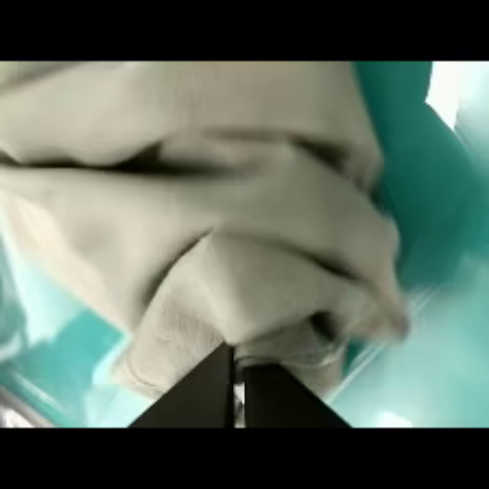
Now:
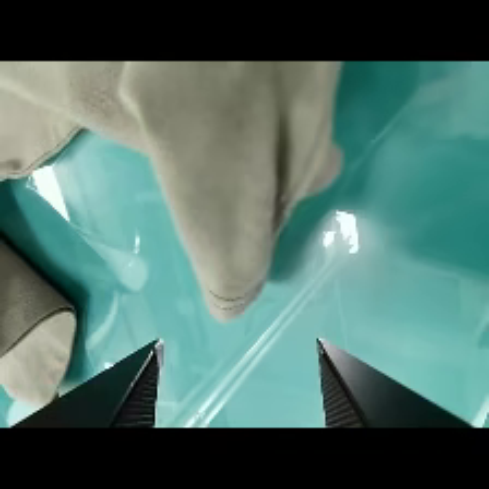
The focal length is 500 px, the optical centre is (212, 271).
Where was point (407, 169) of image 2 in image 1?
out of view
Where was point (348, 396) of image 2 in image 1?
on the gripper
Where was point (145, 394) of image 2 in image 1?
on the gripper
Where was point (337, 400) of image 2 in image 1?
on the gripper
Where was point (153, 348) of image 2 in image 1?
on the gripper
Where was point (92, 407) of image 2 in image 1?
on the gripper
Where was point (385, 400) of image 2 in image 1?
on the gripper
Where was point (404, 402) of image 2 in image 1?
on the gripper
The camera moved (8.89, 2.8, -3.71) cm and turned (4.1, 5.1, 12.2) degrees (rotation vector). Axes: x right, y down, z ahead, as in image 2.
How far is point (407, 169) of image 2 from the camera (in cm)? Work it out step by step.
Match in image 1: out of view, so can't triangulate
Depth by eye ≈ 17.5 cm
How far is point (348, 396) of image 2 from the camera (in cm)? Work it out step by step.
Match in image 1: it moves with the camera, so can't triangulate
Depth by eye ≈ 13.0 cm
